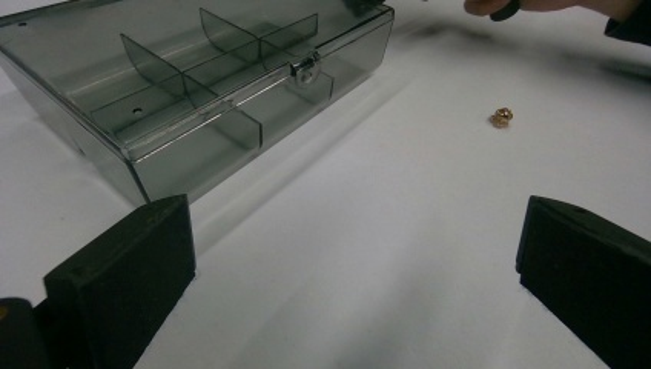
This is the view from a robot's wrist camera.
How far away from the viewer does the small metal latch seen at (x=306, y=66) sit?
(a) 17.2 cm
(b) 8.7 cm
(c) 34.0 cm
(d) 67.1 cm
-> a
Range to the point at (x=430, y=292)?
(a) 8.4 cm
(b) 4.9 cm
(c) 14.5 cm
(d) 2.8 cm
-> c
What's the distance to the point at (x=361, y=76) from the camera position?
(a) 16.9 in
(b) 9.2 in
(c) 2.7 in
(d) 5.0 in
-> b
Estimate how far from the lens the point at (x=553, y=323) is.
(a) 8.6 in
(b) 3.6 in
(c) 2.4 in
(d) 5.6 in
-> d
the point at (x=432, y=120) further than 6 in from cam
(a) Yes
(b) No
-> a
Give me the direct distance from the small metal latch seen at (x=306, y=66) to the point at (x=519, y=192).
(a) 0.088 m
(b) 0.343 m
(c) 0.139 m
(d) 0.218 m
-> c
